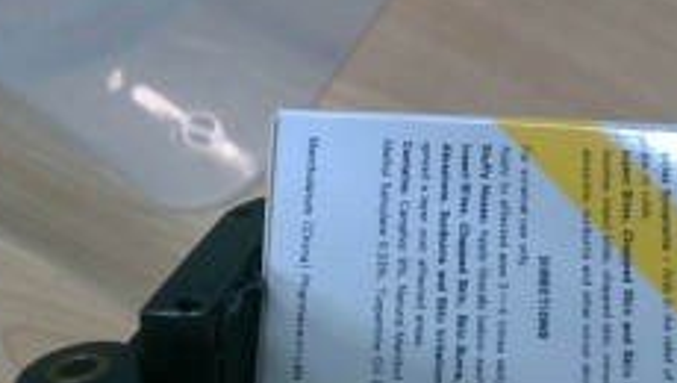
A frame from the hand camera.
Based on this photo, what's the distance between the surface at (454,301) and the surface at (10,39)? About 224 mm.
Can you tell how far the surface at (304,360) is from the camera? About 76 mm from the camera.
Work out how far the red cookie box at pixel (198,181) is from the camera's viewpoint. I don't see any red cookie box in this image.
